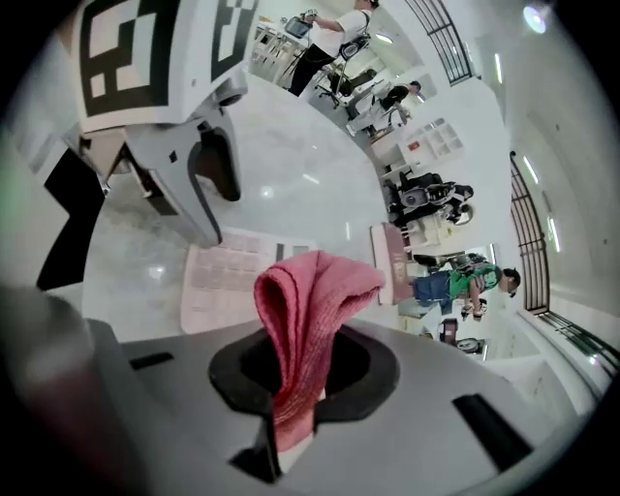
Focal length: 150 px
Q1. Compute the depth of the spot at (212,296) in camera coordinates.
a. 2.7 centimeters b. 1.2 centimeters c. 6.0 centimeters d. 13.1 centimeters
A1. d.

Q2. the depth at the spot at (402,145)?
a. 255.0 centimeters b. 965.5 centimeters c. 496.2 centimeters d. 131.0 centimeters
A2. a.

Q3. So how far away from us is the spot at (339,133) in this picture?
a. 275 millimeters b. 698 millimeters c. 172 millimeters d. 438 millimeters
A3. d.

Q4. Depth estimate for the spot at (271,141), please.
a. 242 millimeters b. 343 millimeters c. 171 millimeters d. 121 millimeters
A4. a.

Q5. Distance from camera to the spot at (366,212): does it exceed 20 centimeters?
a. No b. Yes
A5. b.

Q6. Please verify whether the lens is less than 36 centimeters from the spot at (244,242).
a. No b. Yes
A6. b.

